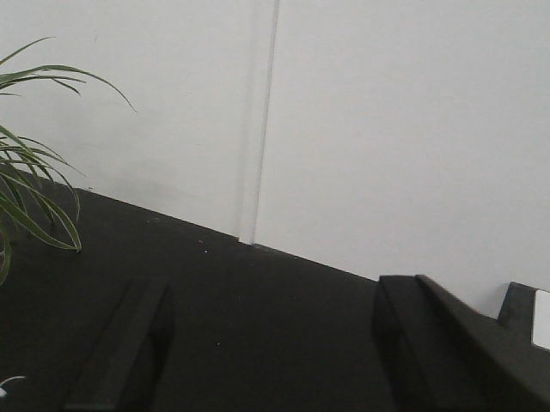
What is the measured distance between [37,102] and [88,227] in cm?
35.4

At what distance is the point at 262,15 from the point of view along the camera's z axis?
68.1cm

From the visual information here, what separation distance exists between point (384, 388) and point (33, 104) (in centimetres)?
89.7

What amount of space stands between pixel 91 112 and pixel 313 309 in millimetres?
605

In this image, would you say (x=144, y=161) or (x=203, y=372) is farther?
(x=144, y=161)

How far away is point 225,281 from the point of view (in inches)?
25.96

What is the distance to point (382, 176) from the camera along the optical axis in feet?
2.195

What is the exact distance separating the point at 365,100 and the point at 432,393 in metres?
0.612

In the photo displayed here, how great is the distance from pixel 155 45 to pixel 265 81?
23.0cm

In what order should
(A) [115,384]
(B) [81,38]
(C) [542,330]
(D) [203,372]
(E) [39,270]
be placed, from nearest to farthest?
1. (A) [115,384]
2. (D) [203,372]
3. (C) [542,330]
4. (E) [39,270]
5. (B) [81,38]

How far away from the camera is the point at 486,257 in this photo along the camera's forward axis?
25.08 inches

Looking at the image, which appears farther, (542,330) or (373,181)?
(373,181)

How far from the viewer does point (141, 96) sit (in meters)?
0.816

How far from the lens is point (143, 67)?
2.619ft

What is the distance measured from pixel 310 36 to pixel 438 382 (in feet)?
2.115

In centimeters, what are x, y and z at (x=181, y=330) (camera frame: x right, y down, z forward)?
(-11.8, 17.5, 54.0)

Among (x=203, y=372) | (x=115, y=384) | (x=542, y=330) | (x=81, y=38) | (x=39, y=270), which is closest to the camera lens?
(x=115, y=384)

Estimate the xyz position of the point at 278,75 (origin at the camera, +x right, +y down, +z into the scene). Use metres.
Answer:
(0.006, -0.192, 0.696)

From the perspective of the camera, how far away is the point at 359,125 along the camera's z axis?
2.179 ft

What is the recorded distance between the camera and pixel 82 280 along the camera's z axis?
616 millimetres

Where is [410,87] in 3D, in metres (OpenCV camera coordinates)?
(0.197, -0.154, 0.621)

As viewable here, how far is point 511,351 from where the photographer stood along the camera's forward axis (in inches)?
3.06

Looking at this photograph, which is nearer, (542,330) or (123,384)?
(123,384)
